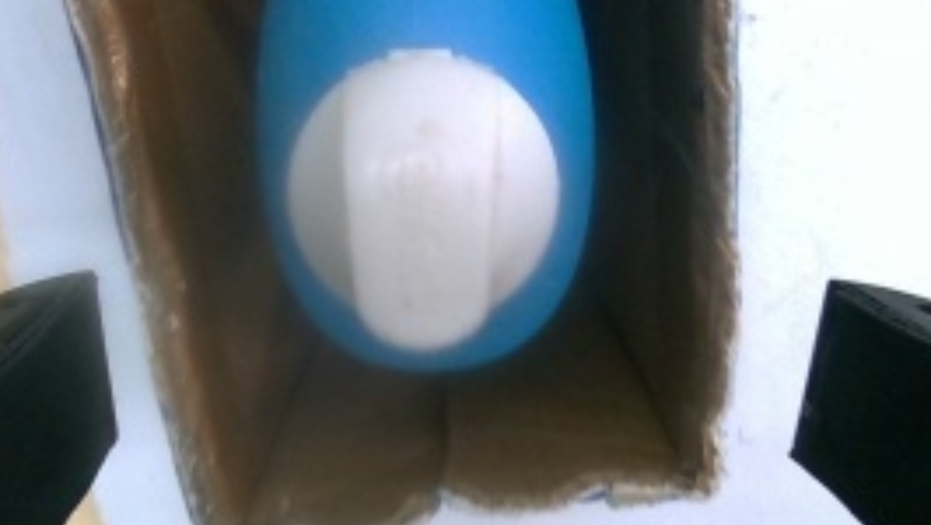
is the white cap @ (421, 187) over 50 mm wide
no
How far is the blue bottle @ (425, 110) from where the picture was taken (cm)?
8.5 cm
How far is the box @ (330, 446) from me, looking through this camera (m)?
0.169 m
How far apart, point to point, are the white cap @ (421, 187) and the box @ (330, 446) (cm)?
9.8 cm
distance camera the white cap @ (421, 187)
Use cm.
8.5 cm
